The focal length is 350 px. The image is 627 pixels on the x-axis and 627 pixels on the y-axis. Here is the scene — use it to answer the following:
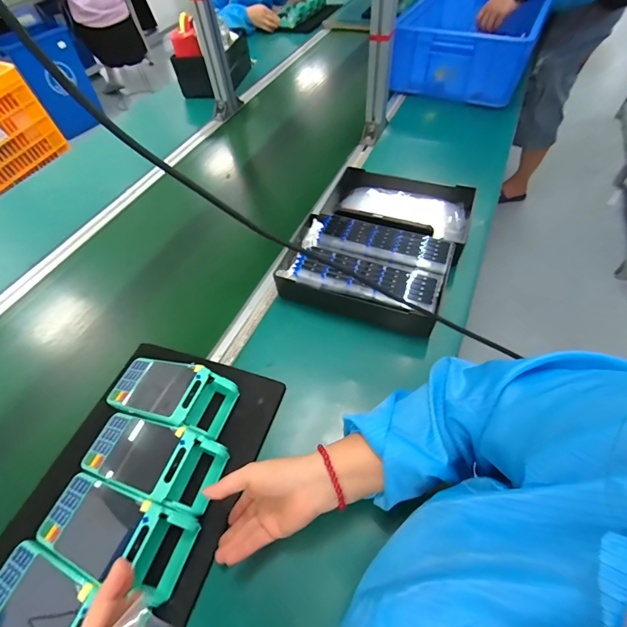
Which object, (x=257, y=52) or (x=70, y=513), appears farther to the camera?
(x=257, y=52)

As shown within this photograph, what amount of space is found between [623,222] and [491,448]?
1.959 m

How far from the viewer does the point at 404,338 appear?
0.524 meters

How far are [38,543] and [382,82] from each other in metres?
0.959

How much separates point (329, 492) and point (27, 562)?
1.066 feet

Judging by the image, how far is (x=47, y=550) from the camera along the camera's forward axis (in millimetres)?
360

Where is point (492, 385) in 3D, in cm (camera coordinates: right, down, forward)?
(15.7, 6.3, 30.3)

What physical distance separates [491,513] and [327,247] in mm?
404

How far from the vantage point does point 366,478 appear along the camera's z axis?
1.076 ft

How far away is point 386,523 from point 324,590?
95 mm

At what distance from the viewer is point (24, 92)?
1260 millimetres

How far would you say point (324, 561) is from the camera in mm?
364

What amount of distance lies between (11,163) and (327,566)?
1.674m

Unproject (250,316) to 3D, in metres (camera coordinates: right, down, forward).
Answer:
(-0.103, 0.005, 0.566)

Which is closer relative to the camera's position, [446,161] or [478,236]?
[478,236]

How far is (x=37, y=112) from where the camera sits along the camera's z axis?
1311 millimetres

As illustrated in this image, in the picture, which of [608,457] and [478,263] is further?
[478,263]

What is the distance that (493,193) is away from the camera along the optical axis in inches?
31.80

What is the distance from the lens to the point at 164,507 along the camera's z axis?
35.8 cm

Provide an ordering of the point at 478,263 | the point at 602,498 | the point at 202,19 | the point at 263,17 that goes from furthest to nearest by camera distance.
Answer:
the point at 263,17, the point at 202,19, the point at 478,263, the point at 602,498

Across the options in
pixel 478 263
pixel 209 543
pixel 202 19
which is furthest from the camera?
pixel 202 19

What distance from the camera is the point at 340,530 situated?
1.195 ft

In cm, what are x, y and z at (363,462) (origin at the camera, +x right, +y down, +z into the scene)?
(4.8, 14.2, 32.8)
